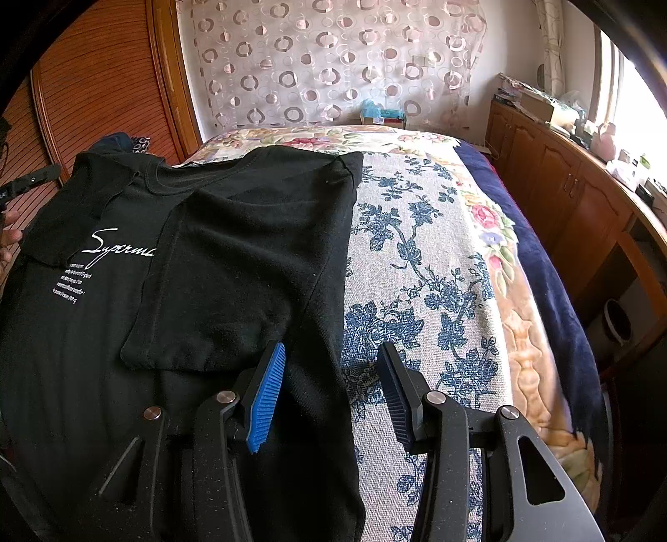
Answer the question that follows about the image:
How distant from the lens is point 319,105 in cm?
172.7

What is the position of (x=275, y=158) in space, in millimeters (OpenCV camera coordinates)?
(-67, -162, 300)

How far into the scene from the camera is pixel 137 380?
0.130 meters

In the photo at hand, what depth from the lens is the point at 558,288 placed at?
1.634 feet

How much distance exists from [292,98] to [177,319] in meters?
2.157

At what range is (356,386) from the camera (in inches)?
5.16

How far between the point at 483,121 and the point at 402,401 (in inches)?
92.12

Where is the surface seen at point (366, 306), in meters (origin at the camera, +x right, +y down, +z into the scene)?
(0.021, 0.009, 0.161)

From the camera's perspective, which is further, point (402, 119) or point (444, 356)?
point (402, 119)

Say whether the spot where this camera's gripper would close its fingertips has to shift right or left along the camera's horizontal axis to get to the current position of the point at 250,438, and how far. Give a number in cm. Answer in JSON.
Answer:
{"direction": "left", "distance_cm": 2.4}

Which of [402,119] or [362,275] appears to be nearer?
[362,275]

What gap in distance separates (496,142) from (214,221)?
6.956 ft

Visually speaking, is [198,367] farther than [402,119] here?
No

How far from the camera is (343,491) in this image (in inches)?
3.70

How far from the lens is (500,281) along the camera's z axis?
523 millimetres

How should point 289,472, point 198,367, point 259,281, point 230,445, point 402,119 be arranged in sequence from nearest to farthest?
point 230,445 < point 289,472 < point 198,367 < point 259,281 < point 402,119

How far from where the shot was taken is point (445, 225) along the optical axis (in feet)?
0.671

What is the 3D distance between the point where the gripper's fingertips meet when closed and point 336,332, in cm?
2.0

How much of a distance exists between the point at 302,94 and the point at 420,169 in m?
1.975

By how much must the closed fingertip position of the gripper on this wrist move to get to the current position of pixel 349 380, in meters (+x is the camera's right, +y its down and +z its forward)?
(0.009, 0.009, 0.004)

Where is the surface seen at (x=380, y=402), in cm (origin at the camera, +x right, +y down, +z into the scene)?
(2.5, 5.5, 12.6)

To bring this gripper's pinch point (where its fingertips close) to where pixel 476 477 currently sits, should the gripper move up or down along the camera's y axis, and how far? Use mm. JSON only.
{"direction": "down", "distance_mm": 58}

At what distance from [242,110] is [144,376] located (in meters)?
2.334

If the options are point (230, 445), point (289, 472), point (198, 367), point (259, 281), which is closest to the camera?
point (230, 445)

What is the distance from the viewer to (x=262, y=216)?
0.656ft

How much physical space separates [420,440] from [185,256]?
20.5 cm

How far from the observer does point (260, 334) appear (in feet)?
0.480
